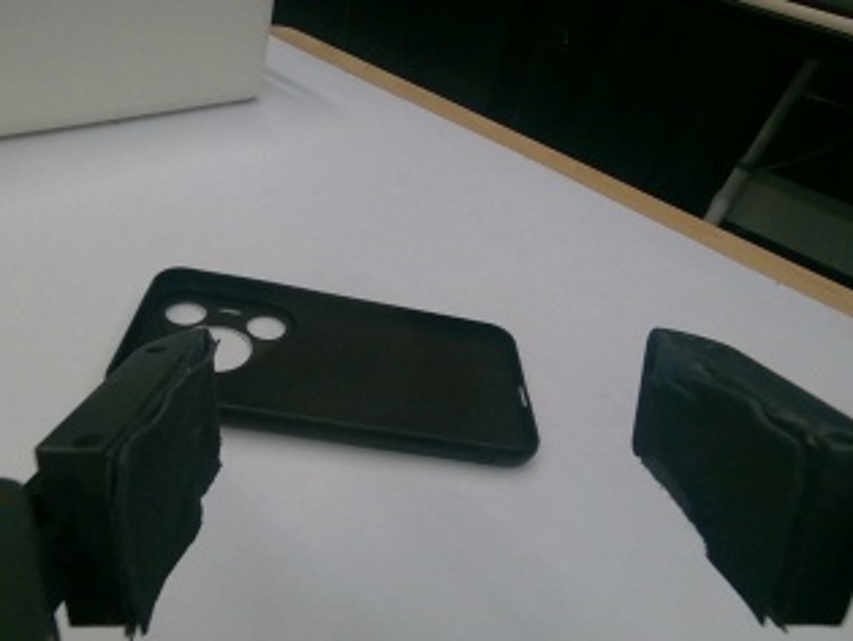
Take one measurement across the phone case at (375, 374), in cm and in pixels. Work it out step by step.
Real size: about 17.0 cm
Edges: (127, 329), (528, 403)
Size in the image = sqrt((528 - 127)^2 + (403 - 329)^2) = 408 px
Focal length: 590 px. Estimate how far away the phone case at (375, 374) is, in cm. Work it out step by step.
Depth = focal length * real size / size in the image = 590 * 17.0 / 408 = 24.6 cm
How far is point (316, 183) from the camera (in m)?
0.37
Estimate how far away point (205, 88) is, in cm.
41.5
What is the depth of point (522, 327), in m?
0.30
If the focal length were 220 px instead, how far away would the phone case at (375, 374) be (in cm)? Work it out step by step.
Depth = focal length * real size / size in the image = 220 * 17.0 / 408 = 9.2 cm
